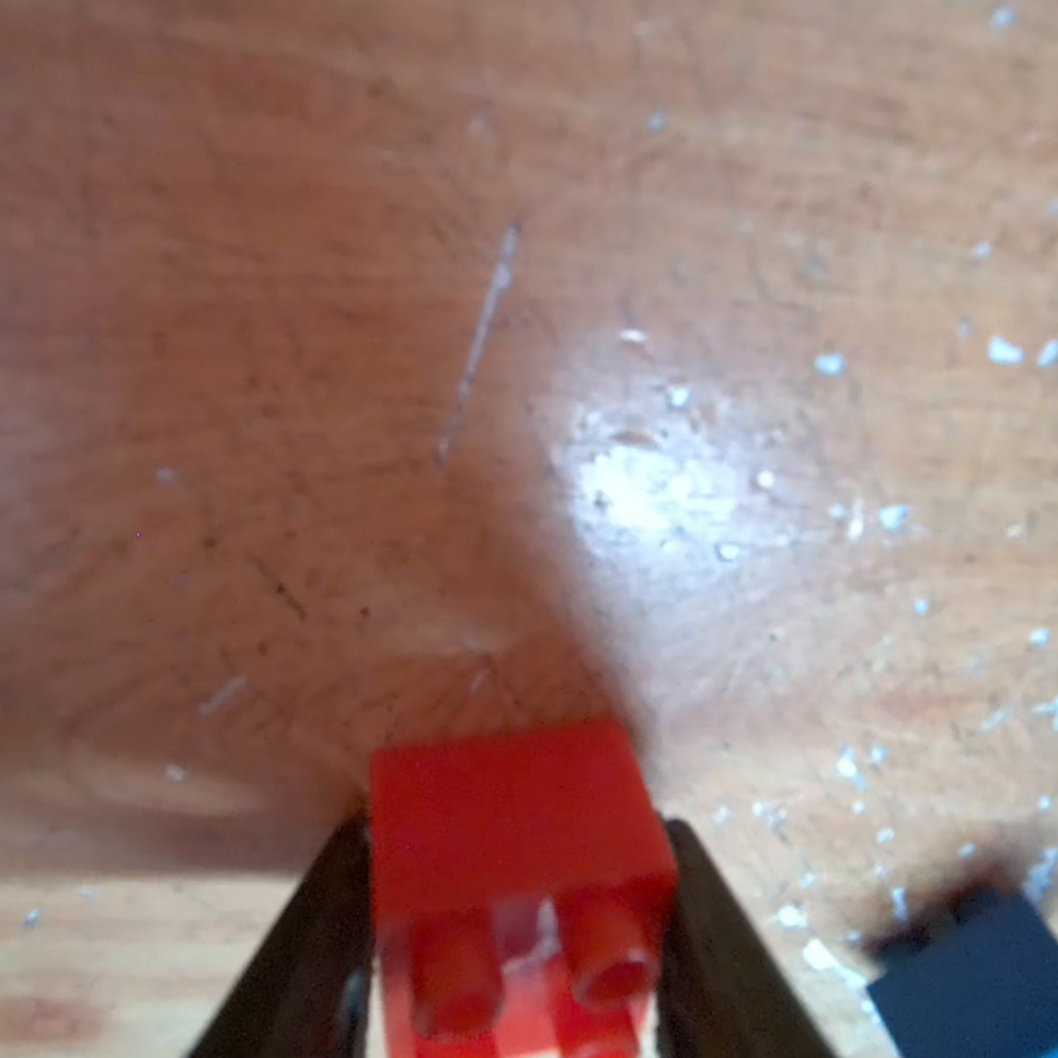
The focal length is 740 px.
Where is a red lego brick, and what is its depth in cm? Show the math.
Location: (519, 843)
Opposite edges: (377, 938), (673, 897)
Span in the image = √((673 − 377)² + (938 − 897)²) = 299 px
Physical span ≈ 3.1 cm
Depth = focal length × physical span ÷ span in the image = 740 × 3.1 ÷ 299 = 7.7 cm
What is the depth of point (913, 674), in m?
0.099
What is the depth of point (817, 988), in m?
0.135
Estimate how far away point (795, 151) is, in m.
0.064
